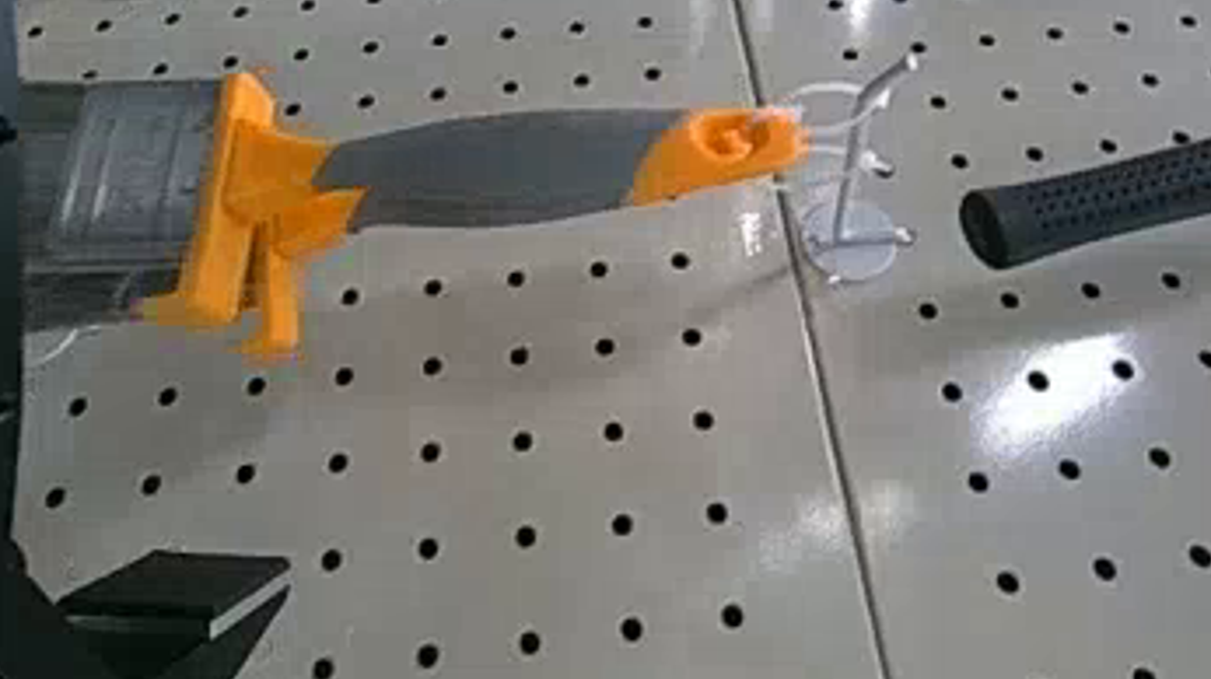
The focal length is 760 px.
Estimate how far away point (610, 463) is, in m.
0.24
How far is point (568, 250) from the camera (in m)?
0.27
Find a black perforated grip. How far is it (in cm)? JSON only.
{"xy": [1027, 222], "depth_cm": 20.6}
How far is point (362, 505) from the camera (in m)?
0.23
